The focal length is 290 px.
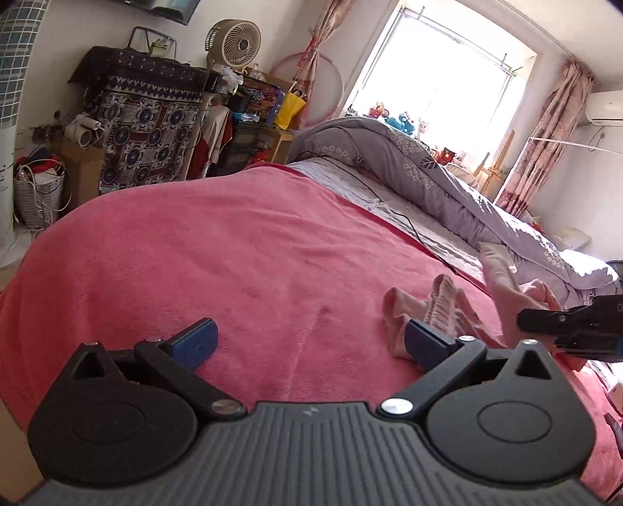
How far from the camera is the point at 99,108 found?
2.563ft

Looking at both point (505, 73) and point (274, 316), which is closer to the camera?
point (274, 316)

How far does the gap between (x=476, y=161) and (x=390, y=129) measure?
174.0cm

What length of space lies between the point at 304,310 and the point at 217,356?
90 mm

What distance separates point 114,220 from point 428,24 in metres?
3.615

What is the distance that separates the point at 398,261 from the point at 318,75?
7.966ft

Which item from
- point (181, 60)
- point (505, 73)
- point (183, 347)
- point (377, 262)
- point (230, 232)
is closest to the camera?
point (183, 347)

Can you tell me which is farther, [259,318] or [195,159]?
[195,159]

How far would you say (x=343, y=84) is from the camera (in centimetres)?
229.2

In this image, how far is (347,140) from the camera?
1.079 m

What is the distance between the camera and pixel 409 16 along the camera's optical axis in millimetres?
2353

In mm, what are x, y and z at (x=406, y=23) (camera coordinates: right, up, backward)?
(1061, 2613, -2425)

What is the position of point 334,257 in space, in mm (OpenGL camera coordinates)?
(23, -6, -326)

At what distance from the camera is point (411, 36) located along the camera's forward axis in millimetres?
2489

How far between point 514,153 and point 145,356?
2924mm

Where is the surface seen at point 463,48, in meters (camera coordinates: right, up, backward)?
(1.693, 2.306, -2.369)

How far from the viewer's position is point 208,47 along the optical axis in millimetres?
1072

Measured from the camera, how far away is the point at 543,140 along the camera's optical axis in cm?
173.5

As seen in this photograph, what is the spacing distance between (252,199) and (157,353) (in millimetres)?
265

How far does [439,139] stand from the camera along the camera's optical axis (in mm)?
2855

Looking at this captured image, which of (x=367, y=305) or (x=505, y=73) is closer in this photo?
(x=367, y=305)

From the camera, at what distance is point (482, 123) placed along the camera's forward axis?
262.6cm

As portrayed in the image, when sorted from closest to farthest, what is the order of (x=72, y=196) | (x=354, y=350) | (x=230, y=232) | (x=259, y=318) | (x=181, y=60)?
(x=259, y=318) → (x=354, y=350) → (x=230, y=232) → (x=72, y=196) → (x=181, y=60)
